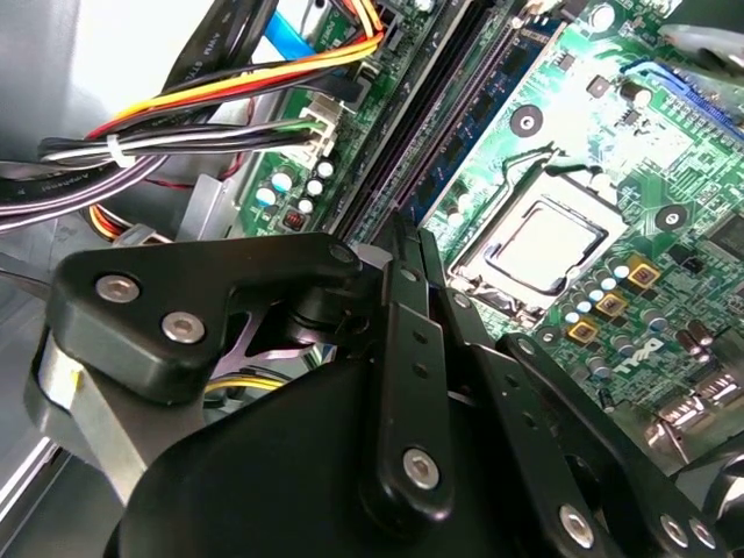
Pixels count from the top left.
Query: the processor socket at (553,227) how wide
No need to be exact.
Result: Probably around 7 cm.
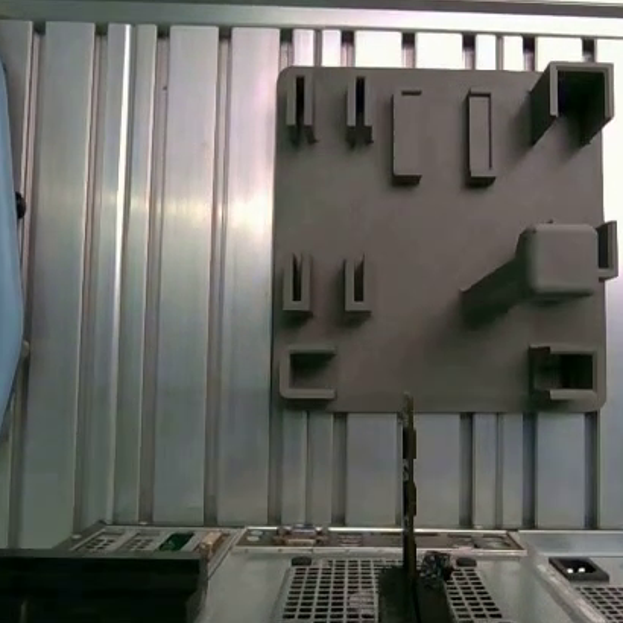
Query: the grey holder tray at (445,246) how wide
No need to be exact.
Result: Probably around 20 cm.
